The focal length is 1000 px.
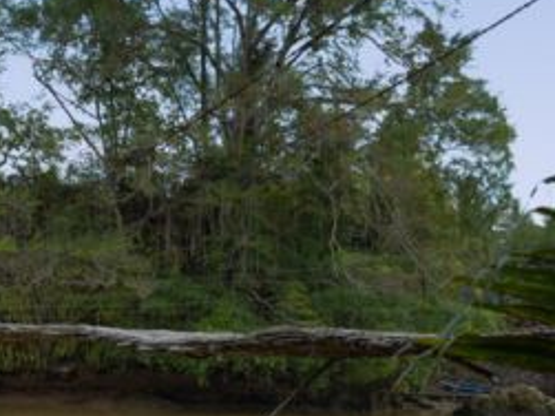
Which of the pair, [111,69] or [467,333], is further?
[111,69]

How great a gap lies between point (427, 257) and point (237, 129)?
3.38 m

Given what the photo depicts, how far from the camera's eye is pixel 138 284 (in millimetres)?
13726

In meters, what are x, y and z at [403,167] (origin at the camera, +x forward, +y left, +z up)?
(14.89, -1.79, 0.59)

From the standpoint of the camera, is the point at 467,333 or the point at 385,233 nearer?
the point at 467,333

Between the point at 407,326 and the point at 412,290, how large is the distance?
1.73 feet

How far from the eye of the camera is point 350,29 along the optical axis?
1537 cm

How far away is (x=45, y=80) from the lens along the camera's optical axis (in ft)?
51.9

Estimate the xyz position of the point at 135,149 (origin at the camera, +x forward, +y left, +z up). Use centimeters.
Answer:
(1494, 214, 89)

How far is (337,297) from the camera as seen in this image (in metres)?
15.0

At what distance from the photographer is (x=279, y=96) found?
15.0 m

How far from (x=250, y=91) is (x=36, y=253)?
4104mm

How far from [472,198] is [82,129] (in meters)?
6.12

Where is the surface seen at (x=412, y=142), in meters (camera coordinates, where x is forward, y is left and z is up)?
(15.01, -1.93, 0.95)

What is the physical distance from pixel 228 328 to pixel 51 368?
276cm

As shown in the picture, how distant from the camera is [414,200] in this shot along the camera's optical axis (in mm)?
15047

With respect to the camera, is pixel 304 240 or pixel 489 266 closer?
pixel 489 266

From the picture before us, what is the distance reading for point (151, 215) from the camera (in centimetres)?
1546

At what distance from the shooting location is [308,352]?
452 cm

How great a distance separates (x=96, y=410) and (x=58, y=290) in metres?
2.09

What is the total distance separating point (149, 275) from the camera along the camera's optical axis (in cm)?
1427
